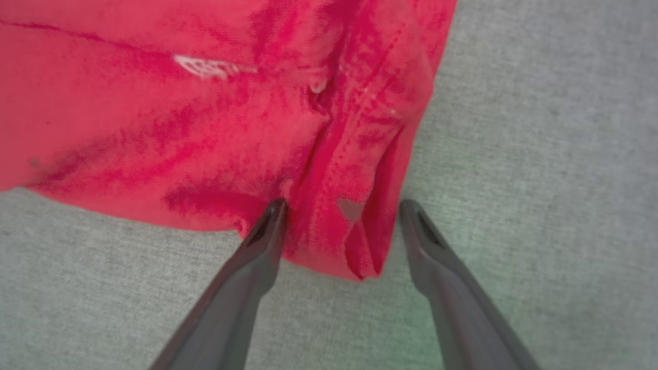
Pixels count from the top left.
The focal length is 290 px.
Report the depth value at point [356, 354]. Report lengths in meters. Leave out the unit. 0.101
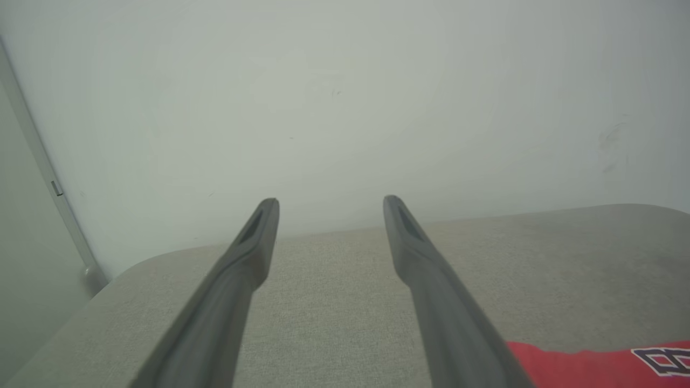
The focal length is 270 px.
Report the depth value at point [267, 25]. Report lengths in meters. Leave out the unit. 0.527
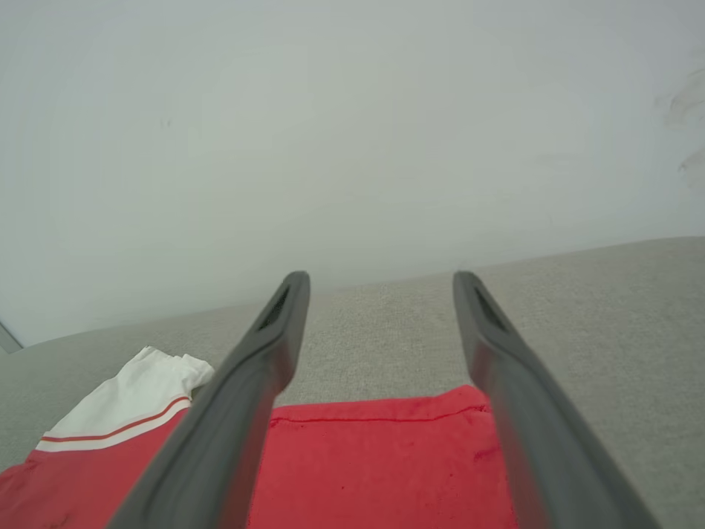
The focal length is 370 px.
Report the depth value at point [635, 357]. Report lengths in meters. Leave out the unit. 0.252
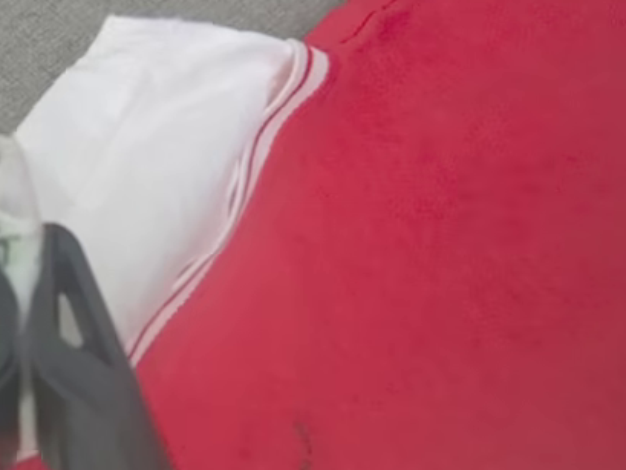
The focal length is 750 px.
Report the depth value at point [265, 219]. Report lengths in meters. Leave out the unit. 0.245
